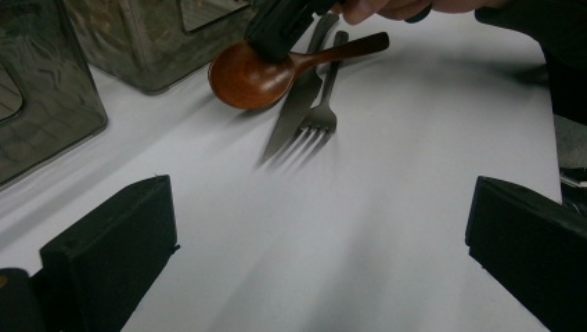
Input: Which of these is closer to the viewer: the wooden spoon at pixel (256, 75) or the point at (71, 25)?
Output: The point at (71, 25) sits closer.
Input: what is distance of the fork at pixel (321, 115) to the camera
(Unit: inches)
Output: Around 8.3 in.
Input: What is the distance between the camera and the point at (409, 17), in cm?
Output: Around 23.0 cm.
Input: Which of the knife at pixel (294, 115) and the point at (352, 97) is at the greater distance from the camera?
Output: The point at (352, 97) is further.
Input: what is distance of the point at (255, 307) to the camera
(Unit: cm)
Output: About 12.6 cm from the camera.
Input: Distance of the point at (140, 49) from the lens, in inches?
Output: About 7.2 in.
